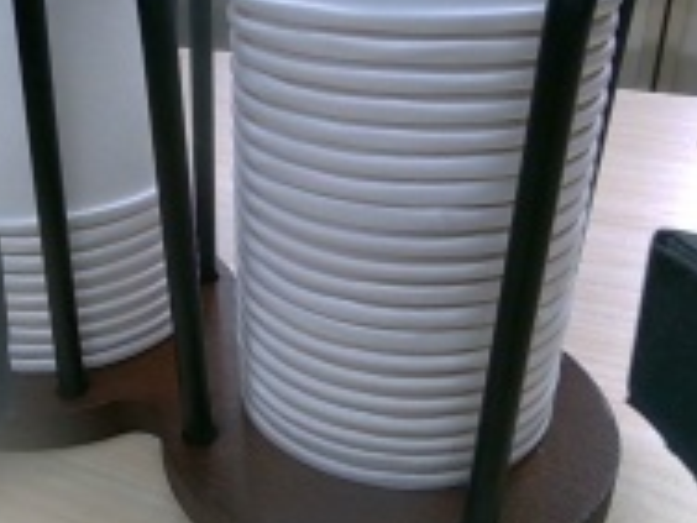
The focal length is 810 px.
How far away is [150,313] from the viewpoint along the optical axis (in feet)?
0.692

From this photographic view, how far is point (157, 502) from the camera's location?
0.182 m

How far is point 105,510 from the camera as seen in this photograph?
0.179m

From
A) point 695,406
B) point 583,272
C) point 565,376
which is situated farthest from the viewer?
point 583,272

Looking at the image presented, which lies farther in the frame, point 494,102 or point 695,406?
point 494,102

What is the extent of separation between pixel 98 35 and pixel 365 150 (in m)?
0.079

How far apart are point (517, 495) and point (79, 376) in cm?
10.5

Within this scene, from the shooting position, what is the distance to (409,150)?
13.7 centimetres

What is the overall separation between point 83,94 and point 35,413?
78 millimetres

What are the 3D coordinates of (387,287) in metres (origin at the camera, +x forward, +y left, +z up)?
(0.151, -0.007, -0.005)

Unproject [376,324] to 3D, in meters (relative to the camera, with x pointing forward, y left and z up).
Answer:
(0.155, -0.005, -0.012)

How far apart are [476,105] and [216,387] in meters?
0.103

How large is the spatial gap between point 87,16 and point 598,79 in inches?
4.29

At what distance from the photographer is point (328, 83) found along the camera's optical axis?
0.136 metres

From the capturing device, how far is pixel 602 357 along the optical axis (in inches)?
9.45

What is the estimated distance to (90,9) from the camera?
6.88 inches

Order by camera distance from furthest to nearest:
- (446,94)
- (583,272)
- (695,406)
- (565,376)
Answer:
(583,272)
(565,376)
(446,94)
(695,406)

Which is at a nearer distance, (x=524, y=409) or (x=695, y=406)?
(x=695, y=406)

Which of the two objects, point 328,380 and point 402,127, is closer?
point 402,127

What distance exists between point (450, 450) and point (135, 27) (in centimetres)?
12.0

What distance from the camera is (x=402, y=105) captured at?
13.4 cm

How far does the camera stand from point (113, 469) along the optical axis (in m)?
0.191

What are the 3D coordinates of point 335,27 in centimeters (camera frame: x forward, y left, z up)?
(13.1, 0.2, 3.8)
